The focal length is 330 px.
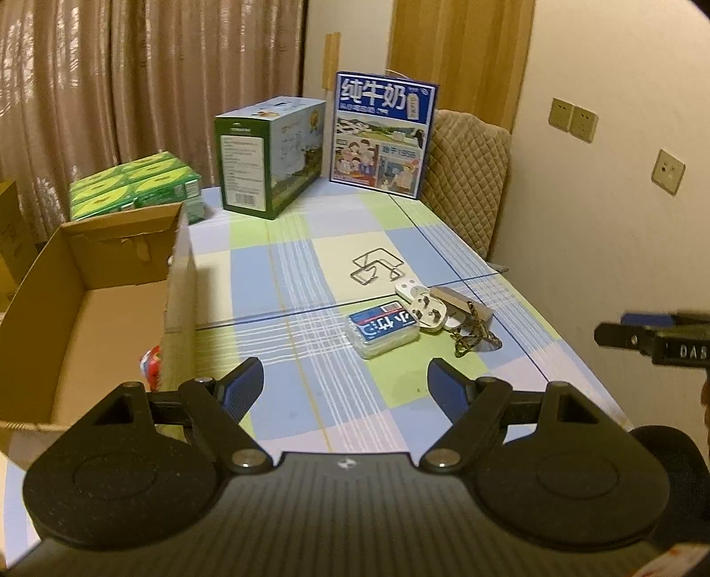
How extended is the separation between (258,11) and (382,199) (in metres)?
1.14

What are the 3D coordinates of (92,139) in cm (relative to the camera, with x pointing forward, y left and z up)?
(110.7, 119.7, 67.2)

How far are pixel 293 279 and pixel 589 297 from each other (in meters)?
0.86

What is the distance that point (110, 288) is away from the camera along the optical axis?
440 millimetres

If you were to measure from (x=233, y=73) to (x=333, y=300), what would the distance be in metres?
1.28

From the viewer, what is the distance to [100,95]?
987mm

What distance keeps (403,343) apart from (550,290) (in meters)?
0.79

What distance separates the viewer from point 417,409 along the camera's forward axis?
1.138 feet

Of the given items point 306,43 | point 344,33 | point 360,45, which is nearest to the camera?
point 360,45

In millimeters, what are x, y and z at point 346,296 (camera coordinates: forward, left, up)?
(487, 1, -21)

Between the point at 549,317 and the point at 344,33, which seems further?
the point at 549,317

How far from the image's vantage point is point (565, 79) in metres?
0.69

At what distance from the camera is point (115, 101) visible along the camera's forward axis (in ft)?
3.31

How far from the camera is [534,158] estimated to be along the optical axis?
89.4cm

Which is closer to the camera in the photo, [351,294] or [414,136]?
[351,294]

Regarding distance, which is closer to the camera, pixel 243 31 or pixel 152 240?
pixel 152 240

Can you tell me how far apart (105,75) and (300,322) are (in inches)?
56.91

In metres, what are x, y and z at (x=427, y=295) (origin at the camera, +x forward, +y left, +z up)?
(0.450, -0.112, -0.018)

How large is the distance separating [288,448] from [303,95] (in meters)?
1.46

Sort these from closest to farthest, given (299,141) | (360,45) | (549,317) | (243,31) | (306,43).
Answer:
(299,141) → (360,45) → (549,317) → (243,31) → (306,43)

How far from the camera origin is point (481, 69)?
76.5cm

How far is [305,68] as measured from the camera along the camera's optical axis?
1.25 metres

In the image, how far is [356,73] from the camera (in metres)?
0.62
